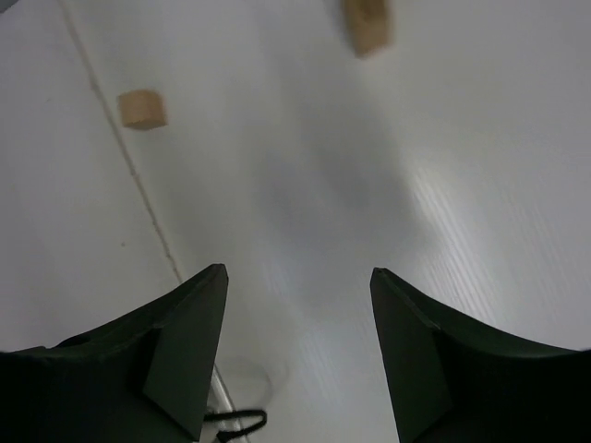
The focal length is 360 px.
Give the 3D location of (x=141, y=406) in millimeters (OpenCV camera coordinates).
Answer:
(-33, 37, 74)

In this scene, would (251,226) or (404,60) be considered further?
(251,226)

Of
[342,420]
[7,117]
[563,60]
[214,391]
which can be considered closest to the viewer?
[563,60]

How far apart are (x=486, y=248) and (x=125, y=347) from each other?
305 millimetres

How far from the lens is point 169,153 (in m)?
0.37

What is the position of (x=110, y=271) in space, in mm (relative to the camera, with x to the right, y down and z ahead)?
(-209, 50, 392)

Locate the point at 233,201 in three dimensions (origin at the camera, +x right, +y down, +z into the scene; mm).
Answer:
(-68, -24, 357)

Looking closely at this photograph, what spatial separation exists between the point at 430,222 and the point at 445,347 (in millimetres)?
256

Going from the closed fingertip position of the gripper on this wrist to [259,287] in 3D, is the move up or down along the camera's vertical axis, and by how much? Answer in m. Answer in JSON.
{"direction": "down", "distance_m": 0.039}

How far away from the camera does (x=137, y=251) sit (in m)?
0.38

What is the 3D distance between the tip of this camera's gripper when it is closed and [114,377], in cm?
9.2

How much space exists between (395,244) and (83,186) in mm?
333

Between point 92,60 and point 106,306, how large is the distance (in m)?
0.27

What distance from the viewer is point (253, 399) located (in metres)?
0.37

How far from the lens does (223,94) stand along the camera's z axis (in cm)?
34.9

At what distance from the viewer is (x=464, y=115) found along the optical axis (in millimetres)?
302

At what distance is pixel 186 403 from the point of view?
0.334ft

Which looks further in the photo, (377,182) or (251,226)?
(251,226)

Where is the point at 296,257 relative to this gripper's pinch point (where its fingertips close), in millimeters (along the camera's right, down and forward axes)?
(-2, 9, 198)

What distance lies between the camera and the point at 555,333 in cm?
30.1

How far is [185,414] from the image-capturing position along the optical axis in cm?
10.0

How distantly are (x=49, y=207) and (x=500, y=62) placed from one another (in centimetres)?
47.2

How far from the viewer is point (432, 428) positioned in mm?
82

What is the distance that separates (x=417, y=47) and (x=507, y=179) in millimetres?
134

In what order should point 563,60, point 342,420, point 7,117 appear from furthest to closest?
point 7,117 > point 342,420 > point 563,60

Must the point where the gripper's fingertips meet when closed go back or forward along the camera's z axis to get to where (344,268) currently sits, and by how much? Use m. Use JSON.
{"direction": "forward", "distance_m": 0.188}

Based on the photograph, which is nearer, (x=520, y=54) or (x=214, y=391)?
(x=520, y=54)
